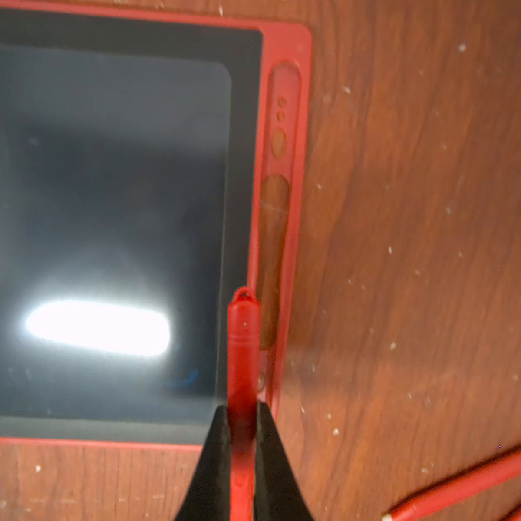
How far in front of the end effector tip, along its axis, is the tablet at (291, 40)? Tell me briefly. -> Still 4.4 cm.
Exercise: find the lateral displacement from the fingertips to the tablet at (291, 40). Reply in plain English. -> 1.3 cm to the right to line up with the tablet at (291, 40).
Determine the lateral and vertical displacement of the end effector required to align it with the stylus at (242, 352) in the gripper's own frame. Tell me briefly. -> Shift 0.2 cm to the left and 3.0 cm up.
Should the arm shift up or down, in the image from its camera, to be aimed at the tablet at (291, 40)? Tell me briefly. -> The gripper should go up.
